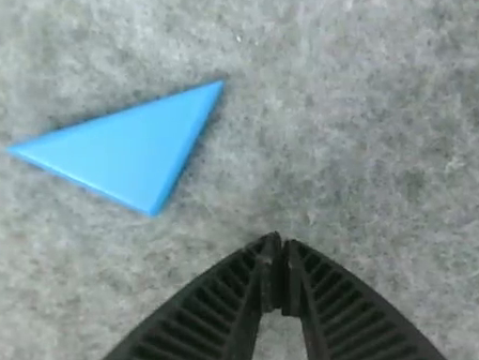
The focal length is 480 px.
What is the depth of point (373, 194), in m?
0.122
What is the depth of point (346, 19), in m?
0.116
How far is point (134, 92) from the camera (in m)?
0.114
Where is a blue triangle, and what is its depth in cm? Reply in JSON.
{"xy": [128, 145], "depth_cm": 10.6}
